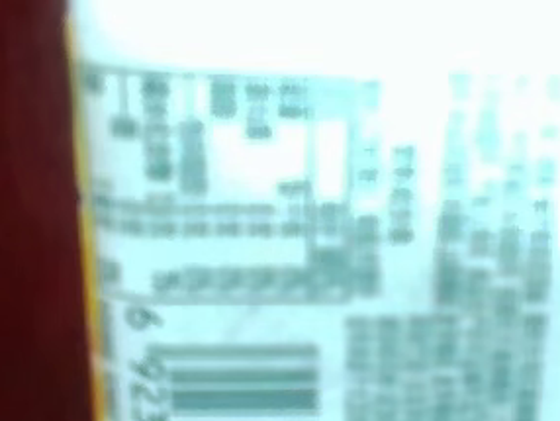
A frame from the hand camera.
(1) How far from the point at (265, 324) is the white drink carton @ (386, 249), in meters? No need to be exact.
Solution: approximately 0.01 meters
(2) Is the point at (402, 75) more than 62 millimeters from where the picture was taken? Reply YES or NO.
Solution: YES
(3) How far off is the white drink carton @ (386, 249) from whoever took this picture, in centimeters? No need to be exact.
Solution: approximately 8 centimeters
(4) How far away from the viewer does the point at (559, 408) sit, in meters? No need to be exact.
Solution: approximately 0.09 meters
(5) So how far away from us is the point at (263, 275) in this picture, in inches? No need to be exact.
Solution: approximately 3 inches
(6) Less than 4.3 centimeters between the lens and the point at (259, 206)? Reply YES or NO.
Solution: NO
